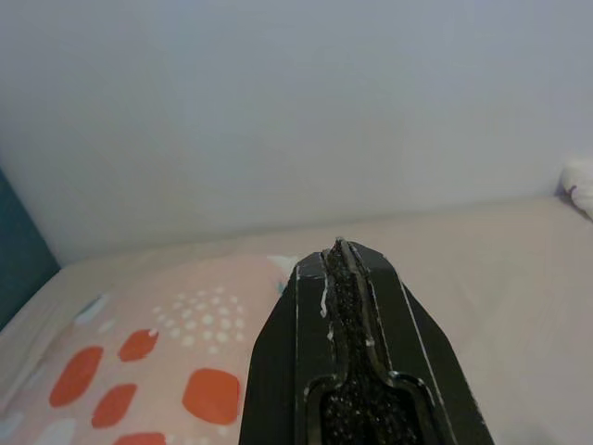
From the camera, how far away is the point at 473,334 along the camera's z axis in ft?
1.962

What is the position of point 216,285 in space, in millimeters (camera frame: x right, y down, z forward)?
(-119, 87, 539)

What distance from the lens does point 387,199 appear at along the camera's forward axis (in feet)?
2.981

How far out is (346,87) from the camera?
2.624 feet

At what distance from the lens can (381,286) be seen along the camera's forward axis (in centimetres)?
7.4

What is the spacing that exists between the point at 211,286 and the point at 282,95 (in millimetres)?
455

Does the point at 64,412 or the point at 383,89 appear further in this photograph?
the point at 383,89

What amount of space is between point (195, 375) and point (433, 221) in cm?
65.0

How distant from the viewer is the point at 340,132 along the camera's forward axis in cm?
83.4

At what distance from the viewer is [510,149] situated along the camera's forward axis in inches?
34.02

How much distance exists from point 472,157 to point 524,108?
0.147m

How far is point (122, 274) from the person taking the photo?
2.837 ft

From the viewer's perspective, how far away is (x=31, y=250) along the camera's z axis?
2.894ft

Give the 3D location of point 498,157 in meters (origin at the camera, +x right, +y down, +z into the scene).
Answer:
(0.459, -0.155, 0.871)

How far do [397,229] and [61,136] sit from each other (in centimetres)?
77.5

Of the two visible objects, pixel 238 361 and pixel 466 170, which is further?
pixel 466 170

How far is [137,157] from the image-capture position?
0.845 metres

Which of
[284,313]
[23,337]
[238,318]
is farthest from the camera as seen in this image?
[23,337]

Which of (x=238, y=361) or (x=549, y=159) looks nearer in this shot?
(x=238, y=361)

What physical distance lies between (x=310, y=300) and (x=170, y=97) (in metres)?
0.823

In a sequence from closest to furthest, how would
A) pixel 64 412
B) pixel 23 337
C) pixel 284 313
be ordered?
pixel 284 313, pixel 64 412, pixel 23 337

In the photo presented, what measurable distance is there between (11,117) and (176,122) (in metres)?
0.355

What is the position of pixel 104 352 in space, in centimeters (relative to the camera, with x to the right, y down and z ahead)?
(-23.0, 15.1, 44.1)
